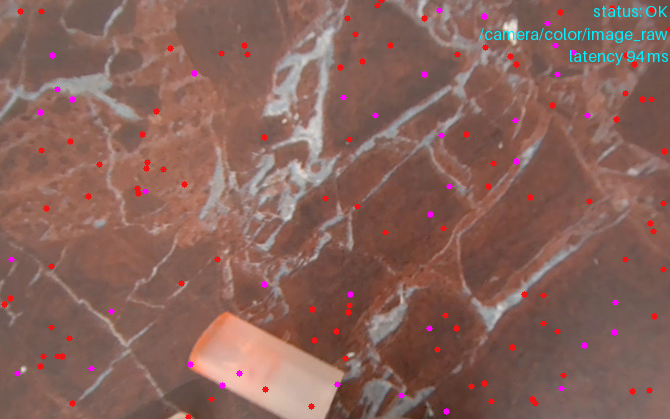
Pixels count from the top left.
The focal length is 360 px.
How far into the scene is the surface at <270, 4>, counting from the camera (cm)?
Roughly 11.1 centimeters.
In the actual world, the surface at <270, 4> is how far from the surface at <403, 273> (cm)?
Looks like 8.3 centimeters.
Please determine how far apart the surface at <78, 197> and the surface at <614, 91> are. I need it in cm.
It's about 15.6 centimeters.
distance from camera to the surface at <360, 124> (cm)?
The camera is 10.3 centimeters from the surface at <360, 124>.
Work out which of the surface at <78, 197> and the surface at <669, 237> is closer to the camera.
Pretty sure it's the surface at <669, 237>.
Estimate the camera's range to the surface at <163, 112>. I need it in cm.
11.4 centimeters from the camera.
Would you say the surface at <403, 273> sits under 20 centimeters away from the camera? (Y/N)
Y
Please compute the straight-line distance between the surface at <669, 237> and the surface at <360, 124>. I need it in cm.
Estimated: 9.0 centimeters.
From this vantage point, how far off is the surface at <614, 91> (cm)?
The surface at <614, 91> sits about 9.1 centimeters away.
